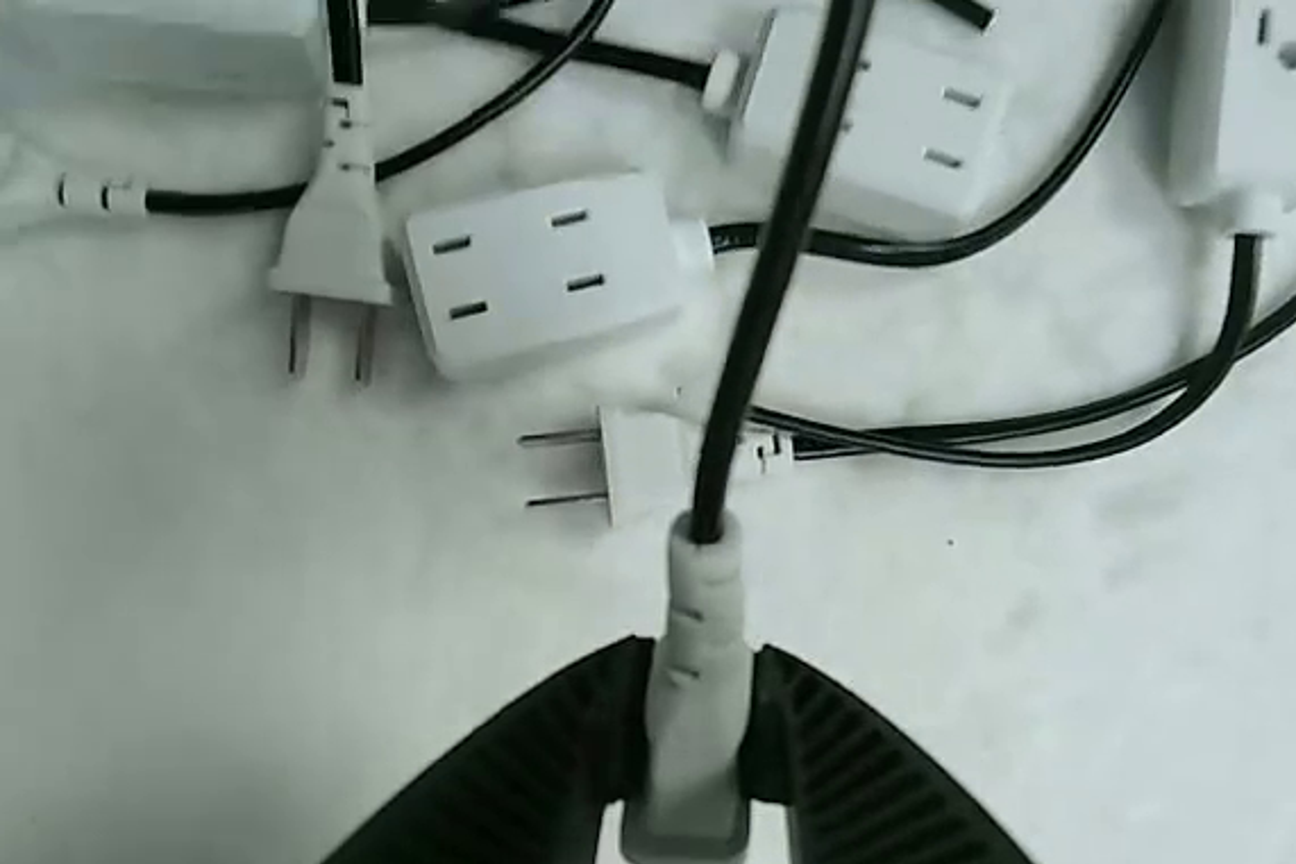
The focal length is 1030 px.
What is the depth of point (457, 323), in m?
0.186
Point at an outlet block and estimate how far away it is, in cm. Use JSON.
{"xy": [545, 266], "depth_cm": 18.7}
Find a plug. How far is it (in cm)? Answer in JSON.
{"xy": [684, 794], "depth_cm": 12.4}
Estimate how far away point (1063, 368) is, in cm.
21.3
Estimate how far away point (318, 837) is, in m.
0.200
